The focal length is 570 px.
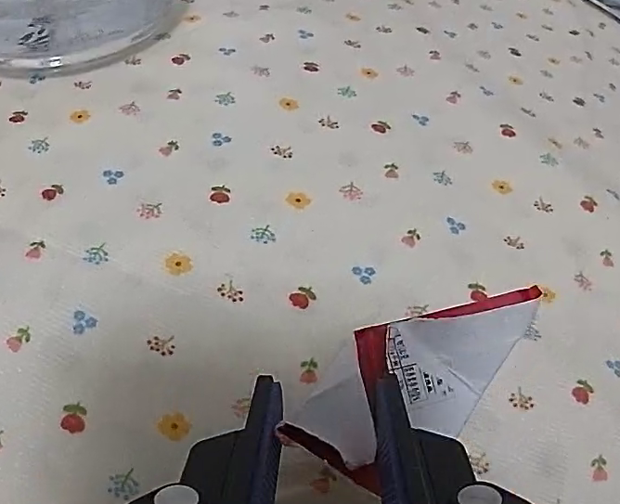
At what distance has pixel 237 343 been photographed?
0.15 metres

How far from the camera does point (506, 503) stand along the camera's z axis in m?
0.07

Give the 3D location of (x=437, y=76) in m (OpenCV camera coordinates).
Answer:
(0.059, -0.081, 0.251)

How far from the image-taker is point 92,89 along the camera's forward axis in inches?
8.31

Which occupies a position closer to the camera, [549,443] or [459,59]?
[549,443]

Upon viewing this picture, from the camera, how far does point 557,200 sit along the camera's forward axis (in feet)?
0.69

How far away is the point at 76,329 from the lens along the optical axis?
147 millimetres

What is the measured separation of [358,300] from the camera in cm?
16.8

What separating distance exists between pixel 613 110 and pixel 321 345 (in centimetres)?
22.0

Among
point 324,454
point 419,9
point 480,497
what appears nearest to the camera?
point 480,497

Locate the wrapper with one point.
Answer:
(440, 370)

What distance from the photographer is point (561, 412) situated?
0.501 ft

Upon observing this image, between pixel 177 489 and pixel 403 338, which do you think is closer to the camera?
pixel 177 489

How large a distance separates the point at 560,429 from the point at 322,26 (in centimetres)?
21.1

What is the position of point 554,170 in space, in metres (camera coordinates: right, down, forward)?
(0.101, -0.034, 0.221)

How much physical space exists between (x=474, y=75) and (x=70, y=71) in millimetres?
184

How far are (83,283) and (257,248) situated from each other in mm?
54

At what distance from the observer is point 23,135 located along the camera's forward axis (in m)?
0.19
